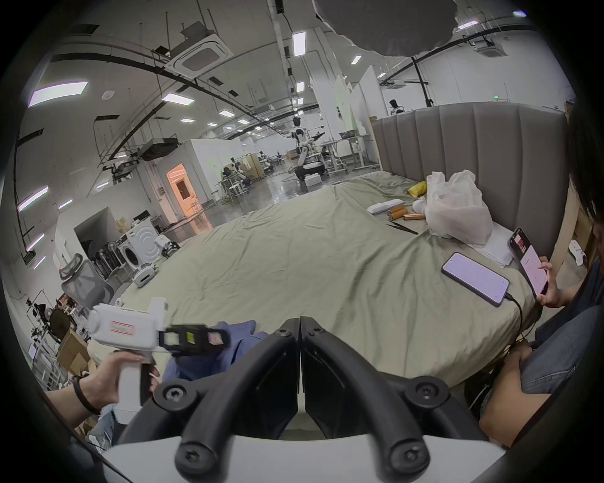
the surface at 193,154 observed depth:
561.8cm
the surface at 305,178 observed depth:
361.2cm
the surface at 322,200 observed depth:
94.2cm
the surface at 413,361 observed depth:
20.1cm
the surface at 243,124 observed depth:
620.8cm
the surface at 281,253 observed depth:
60.9cm
